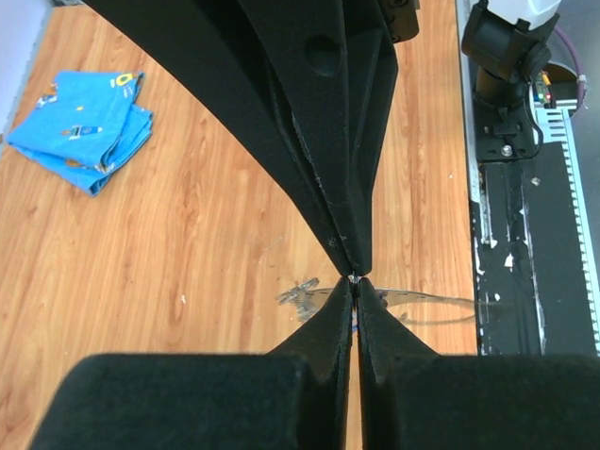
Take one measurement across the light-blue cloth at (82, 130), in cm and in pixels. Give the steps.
Real span ≈ 18.7 cm
Edge pixels: (51, 170), (129, 73)
Span in pixels = √((129 − 51)² + (170 − 73)²) = 124 px
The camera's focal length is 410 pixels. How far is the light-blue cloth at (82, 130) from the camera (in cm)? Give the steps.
Depth = focal length × real span / span in pixels = 410 × 18.7 / 124 = 61.8 cm
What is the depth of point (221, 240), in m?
0.53
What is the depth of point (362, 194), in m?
0.14
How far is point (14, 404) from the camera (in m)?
0.49
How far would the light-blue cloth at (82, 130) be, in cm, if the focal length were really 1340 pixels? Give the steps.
Depth = focal length × real span / span in pixels = 1340 × 18.7 / 124 = 202.1 cm
